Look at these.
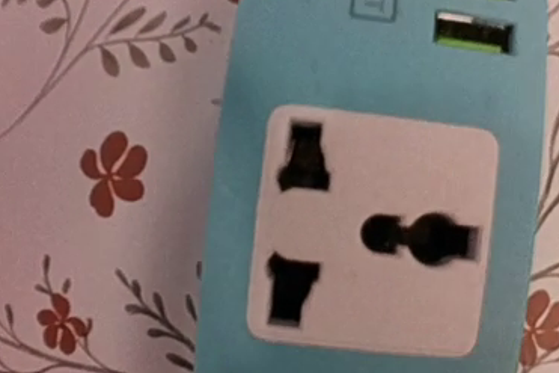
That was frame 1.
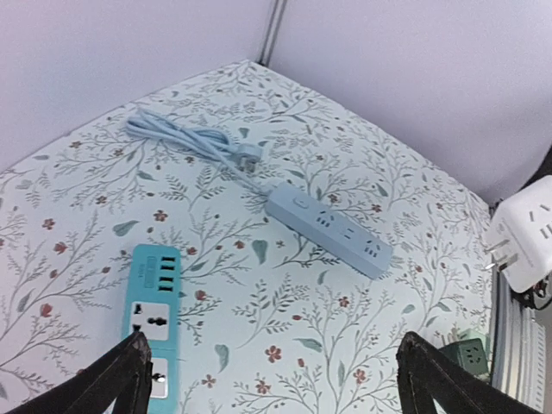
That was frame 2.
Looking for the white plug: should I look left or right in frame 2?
right
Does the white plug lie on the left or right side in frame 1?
right
